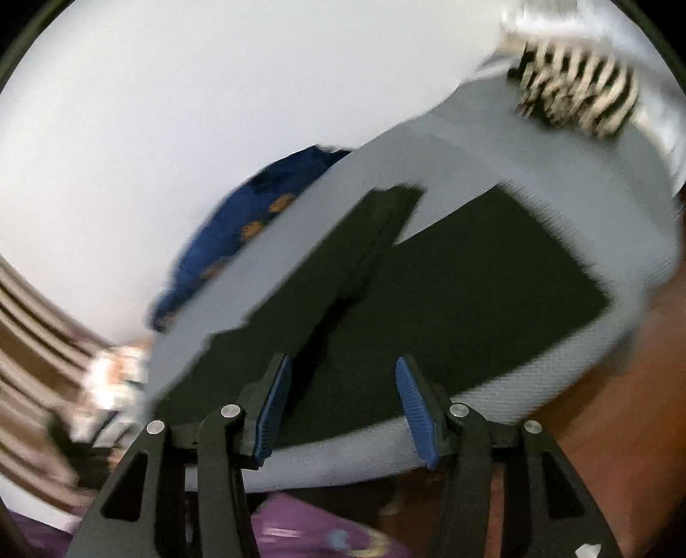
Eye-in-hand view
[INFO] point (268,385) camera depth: 3.6 in
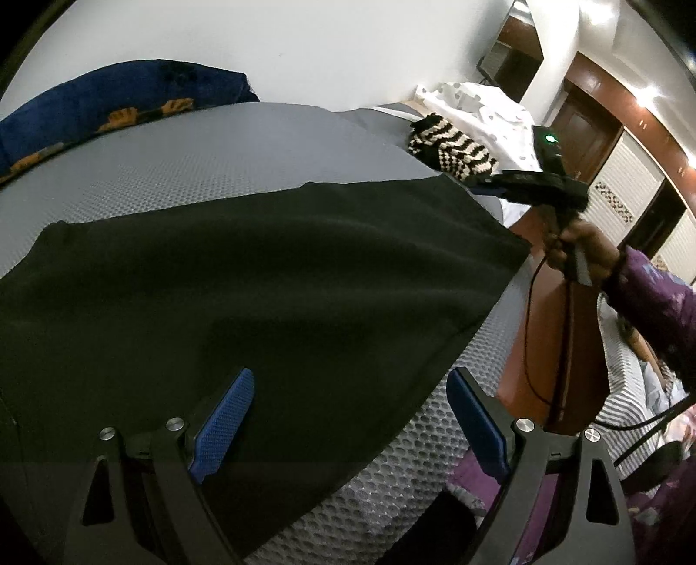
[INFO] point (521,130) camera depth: 31.9 in
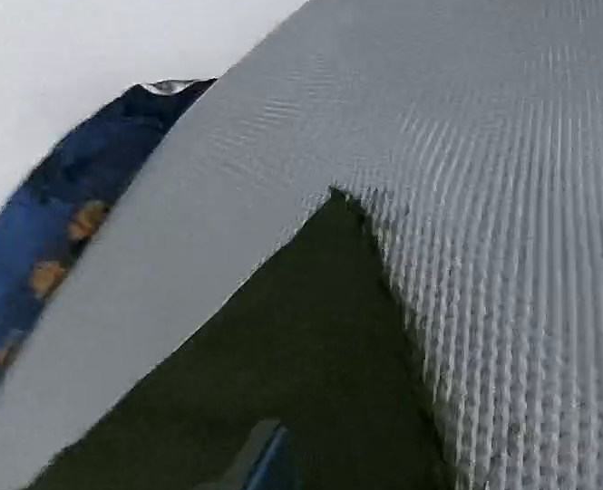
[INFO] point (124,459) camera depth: 10.7 in
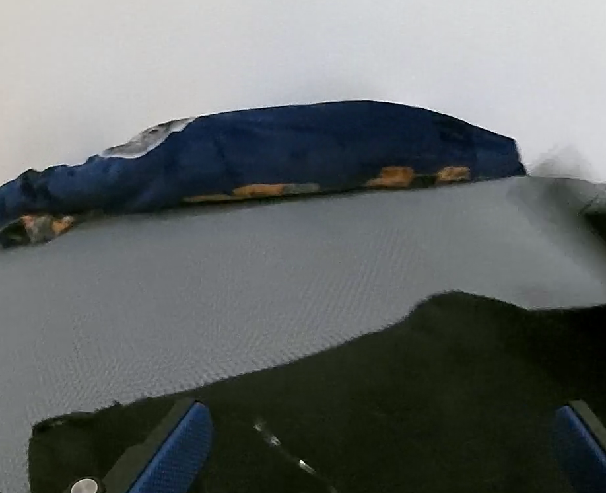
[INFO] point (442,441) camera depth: 7.8 in
